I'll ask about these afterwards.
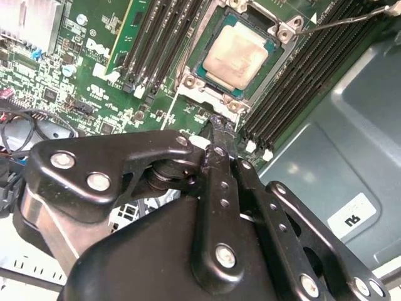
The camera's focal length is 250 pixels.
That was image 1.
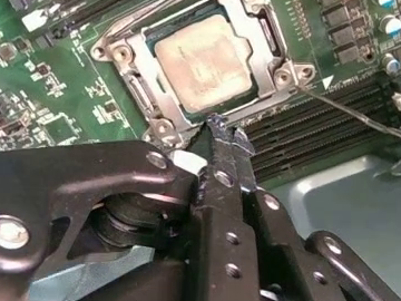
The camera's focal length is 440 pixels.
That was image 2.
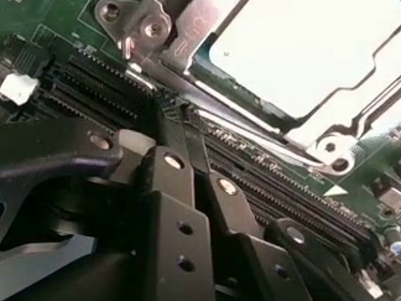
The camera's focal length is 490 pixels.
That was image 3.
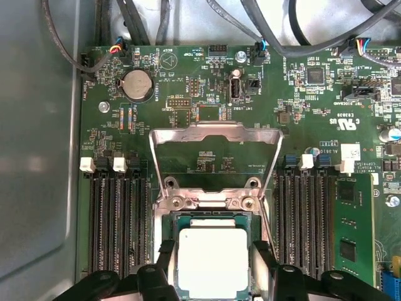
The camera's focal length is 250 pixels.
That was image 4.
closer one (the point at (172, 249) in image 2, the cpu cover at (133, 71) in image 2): the point at (172, 249) in image 2
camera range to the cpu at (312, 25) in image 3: 6in
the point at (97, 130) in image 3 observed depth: 4in
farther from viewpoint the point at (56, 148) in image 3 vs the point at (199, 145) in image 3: the point at (199, 145) in image 3
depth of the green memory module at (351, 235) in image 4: 6in
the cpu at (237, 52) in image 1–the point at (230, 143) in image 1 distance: 4in
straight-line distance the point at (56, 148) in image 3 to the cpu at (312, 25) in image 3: 3in
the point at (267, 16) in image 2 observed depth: 9in
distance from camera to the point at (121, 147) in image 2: 4in
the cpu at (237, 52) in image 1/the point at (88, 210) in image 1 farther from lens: the cpu at (237, 52) in image 1
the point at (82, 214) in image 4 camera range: 6in
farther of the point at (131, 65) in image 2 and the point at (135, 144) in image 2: the point at (131, 65) in image 2
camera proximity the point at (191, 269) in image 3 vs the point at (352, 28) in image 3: the point at (191, 269) in image 3
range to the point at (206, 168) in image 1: 4in
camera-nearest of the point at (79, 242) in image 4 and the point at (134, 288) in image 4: the point at (134, 288) in image 4
